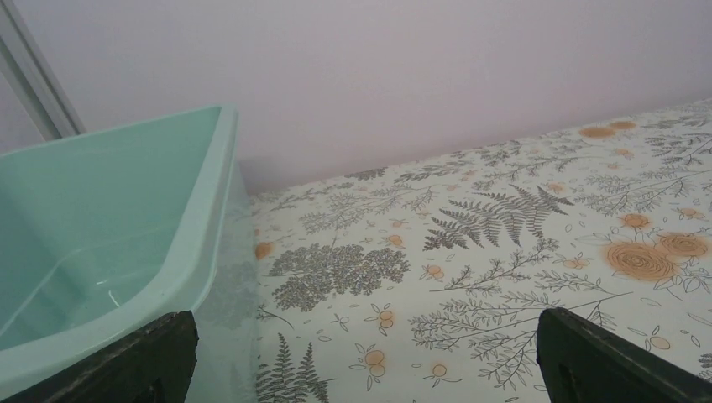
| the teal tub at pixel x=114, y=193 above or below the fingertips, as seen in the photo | above |
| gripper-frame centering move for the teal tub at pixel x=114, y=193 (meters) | 0.228 to the left; 0.062 down |
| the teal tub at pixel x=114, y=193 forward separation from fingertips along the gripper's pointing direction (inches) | 8.9 |
